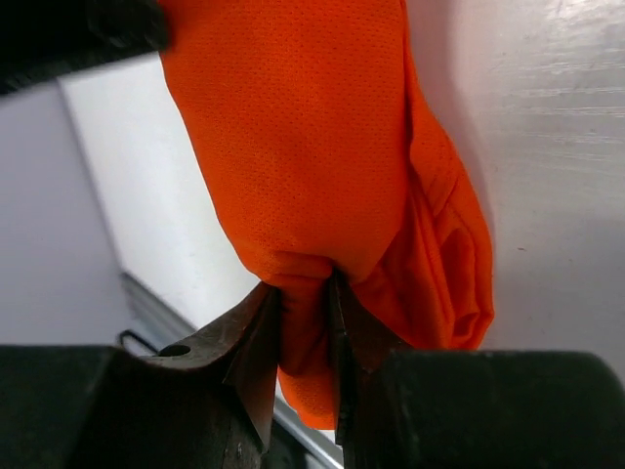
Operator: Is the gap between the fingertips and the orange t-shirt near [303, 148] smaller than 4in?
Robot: Yes
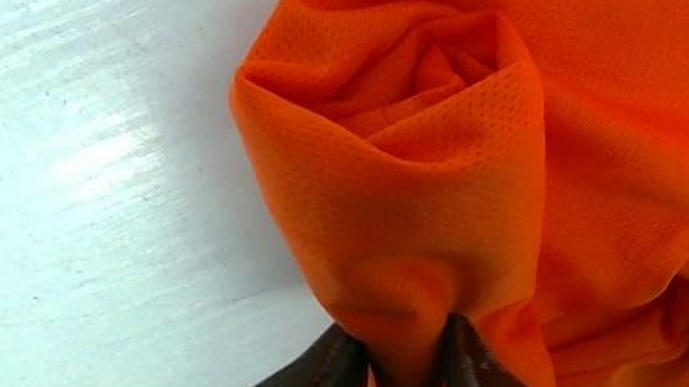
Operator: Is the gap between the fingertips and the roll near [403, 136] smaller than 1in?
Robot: No
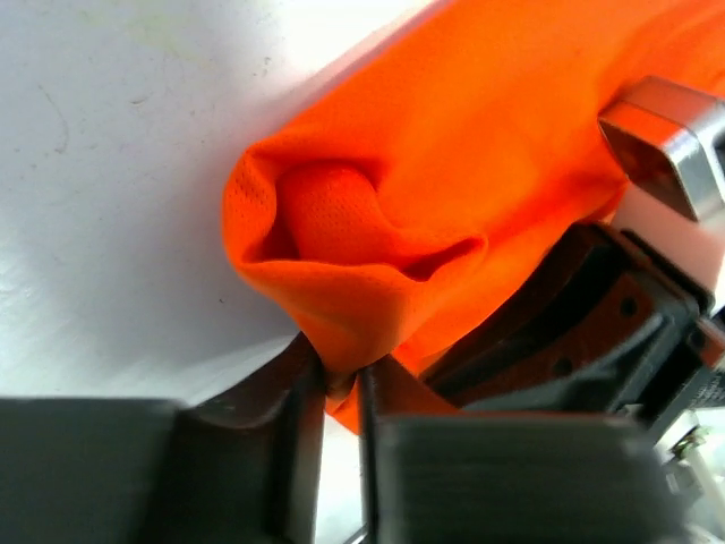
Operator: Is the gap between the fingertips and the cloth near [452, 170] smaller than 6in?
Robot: Yes
